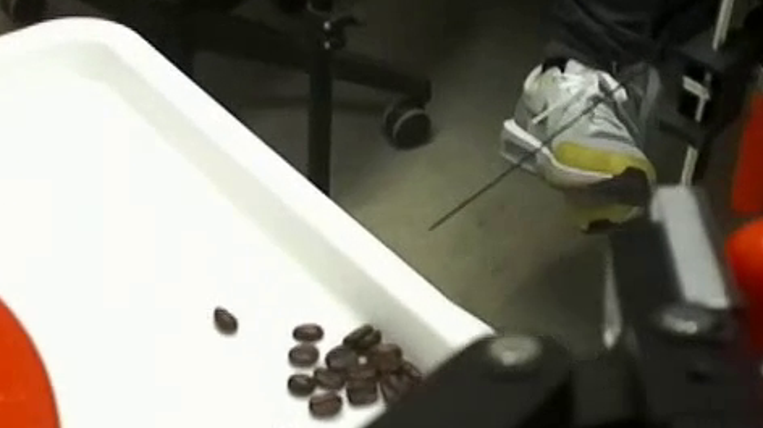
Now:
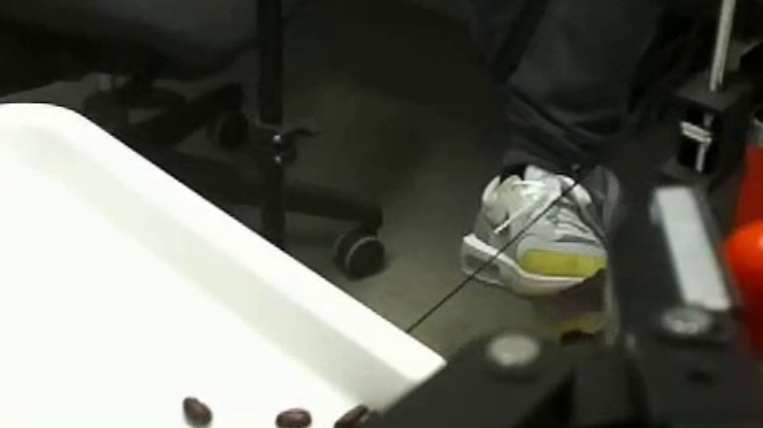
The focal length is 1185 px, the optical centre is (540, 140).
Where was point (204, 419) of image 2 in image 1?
[231, 327]
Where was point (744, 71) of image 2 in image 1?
[749, 28]
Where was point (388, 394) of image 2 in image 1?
[390, 318]
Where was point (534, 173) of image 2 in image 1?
[574, 67]
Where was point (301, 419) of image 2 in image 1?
[314, 333]
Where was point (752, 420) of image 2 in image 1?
on the gripper
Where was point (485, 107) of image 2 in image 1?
out of view
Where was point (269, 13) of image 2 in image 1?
out of view
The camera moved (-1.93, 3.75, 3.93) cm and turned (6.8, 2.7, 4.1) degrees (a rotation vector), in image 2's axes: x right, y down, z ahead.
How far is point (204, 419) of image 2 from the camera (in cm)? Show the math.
Match in image 1: (231, 327)
Lens distortion: small
Corrected for the turn = (231, 327) rotated by (-6.8, -2.7, -4.1) degrees = (181, 503)
Parallax in y = 503 − 419 = 84 px
Pixels from centre = 503 − 140 = 363 px
Depth = (focal length × move down − pixels from centre × move ahead) / parallax = (1185 × 3.75 − 363 × 3.93) / 84 = (4443.75 − 1426.59) / 84 = 3017.16 / 84 = 35.9 cm
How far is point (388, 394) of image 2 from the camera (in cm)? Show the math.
Match in image 1: (390, 318)
Lens distortion: small
Corrected for the turn = (390, 318) rotated by (-6.8, -2.7, -4.1) degrees = (347, 480)
Parallax in y = 480 − 394 = 86 px
Pixels from centre = 480 − 140 = 340 px
Depth = (focal length × move down − pixels from centre × move ahead) / parallax = (1185 × 3.75 − 340 × 3.93) / 86 = (4443.75 − 1336.2) / 86 = 3107.55 / 86 = 36.1 cm
